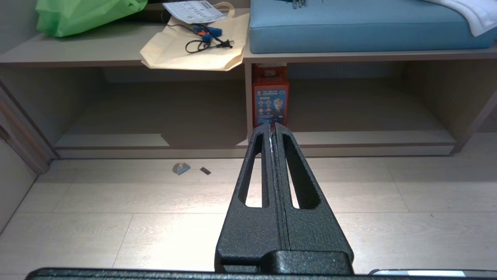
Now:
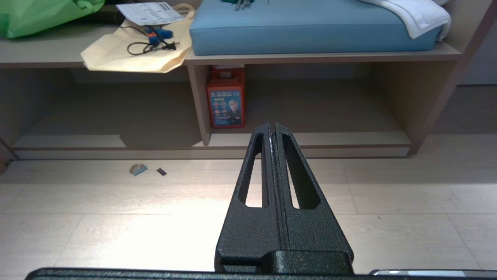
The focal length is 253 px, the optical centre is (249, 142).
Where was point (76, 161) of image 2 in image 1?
[117, 160]
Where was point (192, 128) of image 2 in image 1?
[235, 128]
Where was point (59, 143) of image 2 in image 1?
[100, 142]
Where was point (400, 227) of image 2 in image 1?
[454, 225]
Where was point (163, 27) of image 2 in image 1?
[209, 25]
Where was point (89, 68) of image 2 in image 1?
[150, 66]
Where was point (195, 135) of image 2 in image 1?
[239, 134]
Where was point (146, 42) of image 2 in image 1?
[201, 40]
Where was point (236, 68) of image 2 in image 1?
[279, 67]
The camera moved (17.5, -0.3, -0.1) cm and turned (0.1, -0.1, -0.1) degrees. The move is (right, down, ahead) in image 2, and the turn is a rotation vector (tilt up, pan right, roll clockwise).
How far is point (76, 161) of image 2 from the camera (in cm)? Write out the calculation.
In image 1: (117, 160)
Lens distortion: small
Corrected for the turn = (117, 160) rotated by (-0.1, 0.1, 0.1) degrees = (118, 160)
Shift in x = 118 - 76 = 42 px
Pixels from centre = 118 - 249 = -131 px
Depth = (focal length * move right - pixels from centre * move ahead) / shift = (253 * 17.5 - (-131) * (-0.1)) / 42 = (4427.5 - 13.1) / 42 = 4414.4 / 42 = 105.1 cm
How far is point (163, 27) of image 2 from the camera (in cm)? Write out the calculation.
In image 1: (209, 25)
Lens distortion: small
Corrected for the turn = (209, 25) rotated by (-0.1, 0.1, 0.1) degrees = (210, 25)
Shift in x = 210 - 163 = 47 px
Pixels from centre = 210 - 249 = -39 px
Depth = (focal length * move right - pixels from centre * move ahead) / shift = (253 * 17.5 - (-39) * (-0.1)) / 47 = (4427.5 - 3.9) / 47 = 4423.6 / 47 = 94.1 cm
